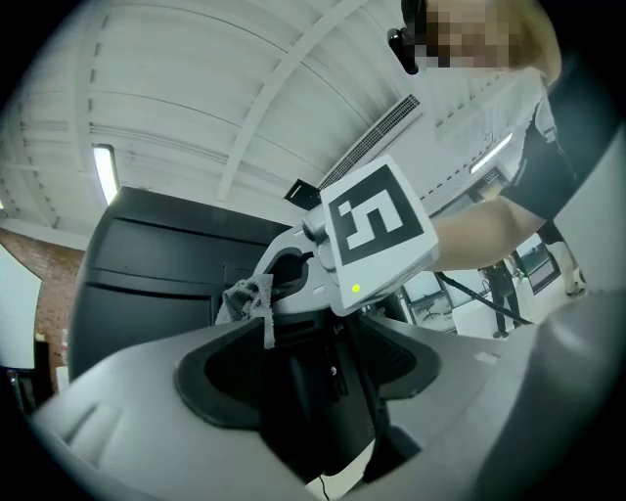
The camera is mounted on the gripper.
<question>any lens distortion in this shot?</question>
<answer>Yes, strong fisheye with dark corners</answer>
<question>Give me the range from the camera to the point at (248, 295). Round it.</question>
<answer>6 in</answer>
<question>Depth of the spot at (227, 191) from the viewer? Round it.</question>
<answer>57 in</answer>
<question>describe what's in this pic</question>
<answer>A fisheye view from a gripper shows a white block with a black-and-white square marker, a bit of grey fabric next to a large black panel, and a person with a blurred-out face reaching in from the right under a white ceiling.</answer>
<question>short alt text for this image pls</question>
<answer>Gripper view of a marker block and person's arm</answer>
